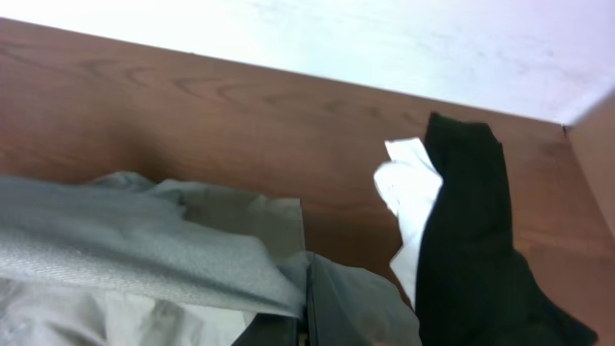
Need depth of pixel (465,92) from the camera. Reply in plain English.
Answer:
The estimated depth of pixel (465,92) from the camera is 0.707 metres.
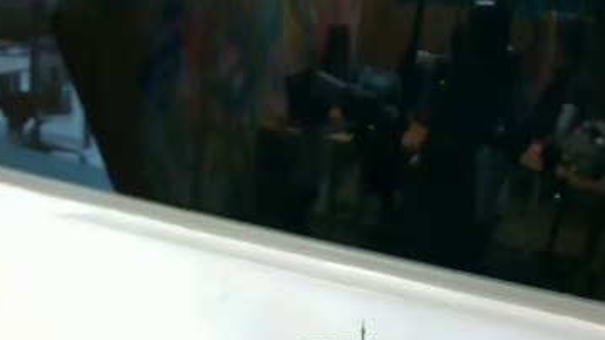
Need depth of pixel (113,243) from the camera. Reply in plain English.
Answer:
The estimated depth of pixel (113,243) from the camera is 0.741 metres.
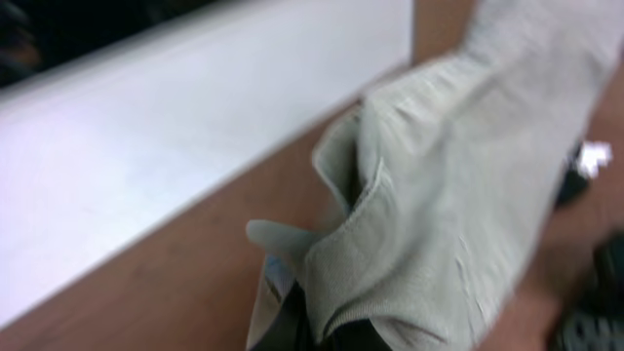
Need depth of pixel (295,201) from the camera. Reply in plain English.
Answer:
The estimated depth of pixel (295,201) from the camera is 0.771 metres.
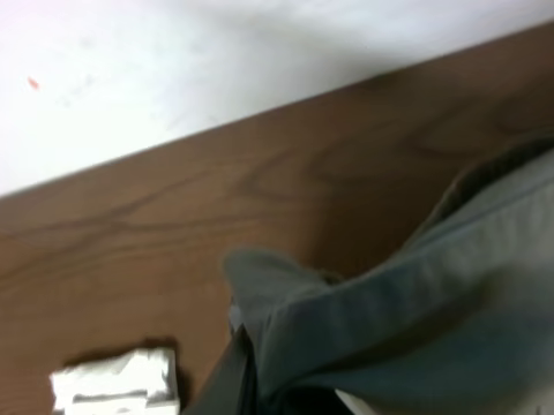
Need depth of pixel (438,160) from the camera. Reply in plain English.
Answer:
The estimated depth of pixel (438,160) from the camera is 0.417 metres.
